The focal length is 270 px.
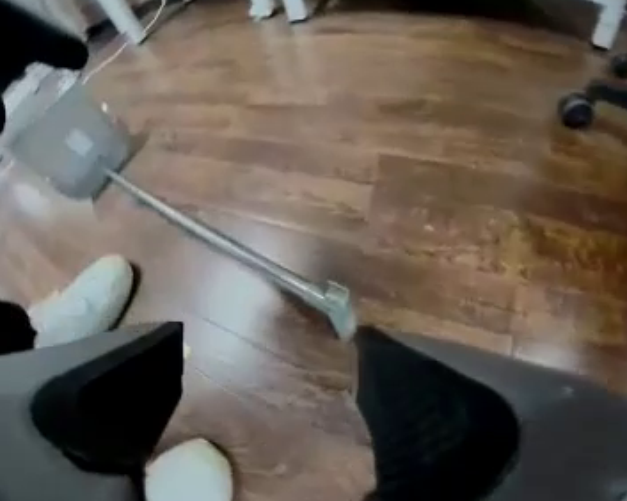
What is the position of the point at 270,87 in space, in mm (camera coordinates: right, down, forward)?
(-89, -365, 527)

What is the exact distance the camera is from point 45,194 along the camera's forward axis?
1.741 feet

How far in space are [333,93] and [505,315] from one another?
0.48 meters

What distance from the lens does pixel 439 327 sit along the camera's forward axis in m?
0.32

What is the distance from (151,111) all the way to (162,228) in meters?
0.41

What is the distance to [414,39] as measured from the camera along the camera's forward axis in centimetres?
52.6

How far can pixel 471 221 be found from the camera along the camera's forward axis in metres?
0.35

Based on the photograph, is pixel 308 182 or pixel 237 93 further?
pixel 237 93

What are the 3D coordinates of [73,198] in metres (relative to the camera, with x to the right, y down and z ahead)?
(-0.541, -0.096, 0.459)

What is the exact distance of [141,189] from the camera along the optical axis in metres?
0.43

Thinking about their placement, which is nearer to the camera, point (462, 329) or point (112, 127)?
point (462, 329)

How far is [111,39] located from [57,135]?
1.49m

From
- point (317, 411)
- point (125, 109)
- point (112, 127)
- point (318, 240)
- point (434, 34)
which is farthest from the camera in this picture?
point (125, 109)

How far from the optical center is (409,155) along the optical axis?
40.5 cm

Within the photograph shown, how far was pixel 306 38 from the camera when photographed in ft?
1.96

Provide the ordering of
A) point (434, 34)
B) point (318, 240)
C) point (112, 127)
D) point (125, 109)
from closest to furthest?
point (318, 240) → point (112, 127) → point (434, 34) → point (125, 109)

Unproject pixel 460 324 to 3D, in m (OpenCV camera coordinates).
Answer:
(0.176, 0.092, 0.313)

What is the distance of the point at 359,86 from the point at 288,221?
1.090 feet

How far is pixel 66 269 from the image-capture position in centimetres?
42.0

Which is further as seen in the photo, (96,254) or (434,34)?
(434,34)

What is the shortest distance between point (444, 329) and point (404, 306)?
0.06m

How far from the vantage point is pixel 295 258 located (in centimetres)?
37.0

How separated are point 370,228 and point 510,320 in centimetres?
21.4
